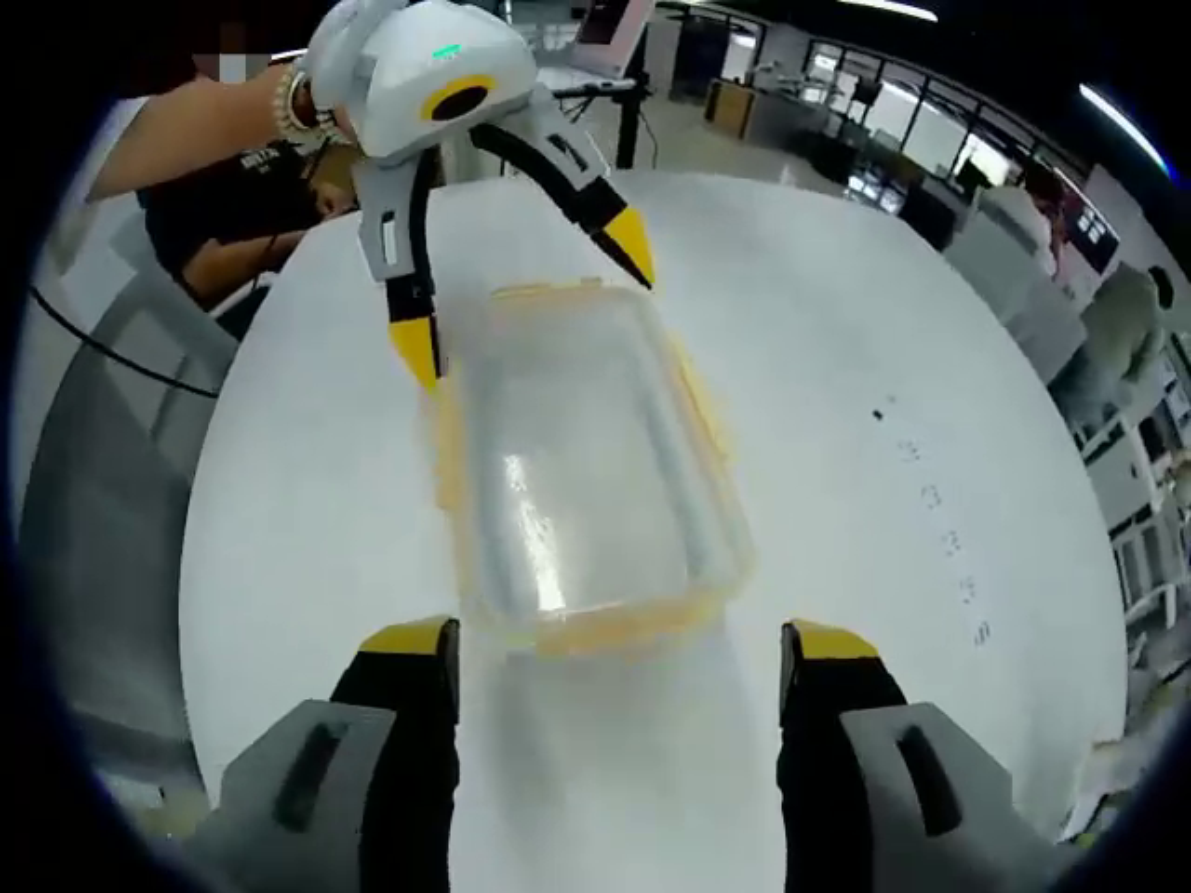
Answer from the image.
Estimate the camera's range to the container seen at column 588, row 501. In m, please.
0.221m
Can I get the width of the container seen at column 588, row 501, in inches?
6.8in
